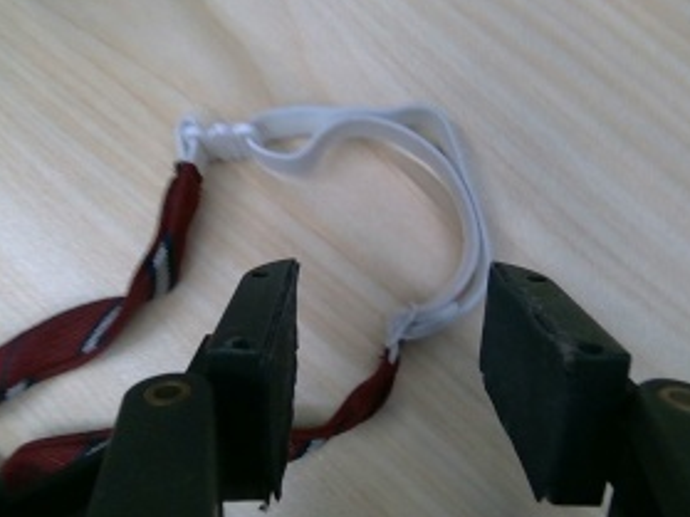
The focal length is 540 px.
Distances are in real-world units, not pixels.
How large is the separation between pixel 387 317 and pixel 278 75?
2.74 inches

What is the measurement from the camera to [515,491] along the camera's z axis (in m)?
0.13

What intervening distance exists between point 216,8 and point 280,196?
5.4 cm

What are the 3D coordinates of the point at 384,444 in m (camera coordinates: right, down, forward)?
(0.010, 0.046, 0.133)

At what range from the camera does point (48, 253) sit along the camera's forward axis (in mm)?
139

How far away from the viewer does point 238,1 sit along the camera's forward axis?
0.14m

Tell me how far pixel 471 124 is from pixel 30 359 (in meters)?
0.13

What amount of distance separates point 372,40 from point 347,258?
0.190 feet

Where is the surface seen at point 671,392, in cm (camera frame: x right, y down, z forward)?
(4.2, 1.7, 6.9)

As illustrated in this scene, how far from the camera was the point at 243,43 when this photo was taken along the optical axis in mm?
143

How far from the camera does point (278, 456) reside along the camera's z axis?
7.9 centimetres

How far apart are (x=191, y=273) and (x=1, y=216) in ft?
0.18

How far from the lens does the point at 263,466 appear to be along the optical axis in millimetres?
74

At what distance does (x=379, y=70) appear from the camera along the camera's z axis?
0.14 metres

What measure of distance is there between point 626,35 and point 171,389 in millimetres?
141

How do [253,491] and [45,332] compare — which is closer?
[253,491]

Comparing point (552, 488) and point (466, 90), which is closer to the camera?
point (552, 488)

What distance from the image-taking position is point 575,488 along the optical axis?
0.07 meters

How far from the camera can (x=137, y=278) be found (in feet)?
0.42

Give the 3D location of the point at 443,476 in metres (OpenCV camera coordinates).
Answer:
(0.024, 0.054, 0.132)

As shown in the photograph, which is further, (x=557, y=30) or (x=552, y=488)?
(x=557, y=30)
